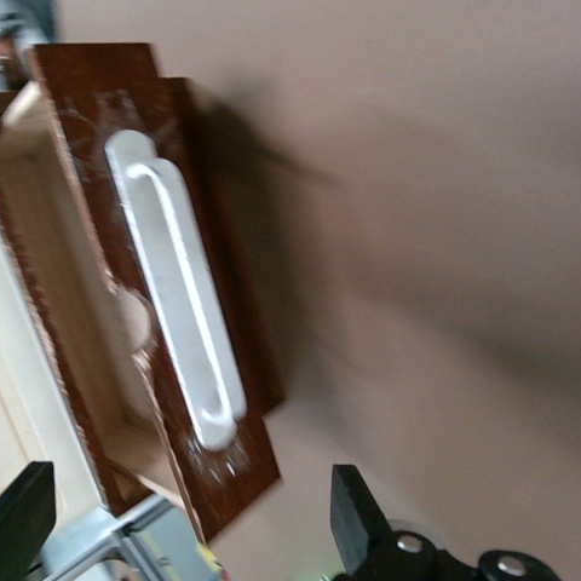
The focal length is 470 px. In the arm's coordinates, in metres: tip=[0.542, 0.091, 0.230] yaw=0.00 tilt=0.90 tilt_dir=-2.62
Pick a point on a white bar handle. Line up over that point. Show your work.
White bar handle: at (179, 320)
Spot straight below the gripper: (476, 243)
Offset right in the image ≈ -0.105 m
Offset up in the image ≈ -0.036 m
Image right, in the arm's axes = (cos(yaw), sin(yaw)) = (cos(0.00), sin(0.00)) = (1.000, 0.000)
Image up, in the arm's axes = (-sin(yaw), cos(yaw)) = (0.000, 1.000)
Move = offset right * image right + offset up * image up = -0.105 * (1.000, 0.000) + (-0.036) * (0.000, 1.000) = (-0.105, -0.036) m
Goal = tip + move = (0.542, 0.091) + (-0.105, -0.036) = (0.437, 0.055) m
Length of the move = sqrt((-0.105)^2 + (-0.036)^2) = 0.111 m
Already lined up (within 0.02 m)? 0.111 >= 0.02, so no
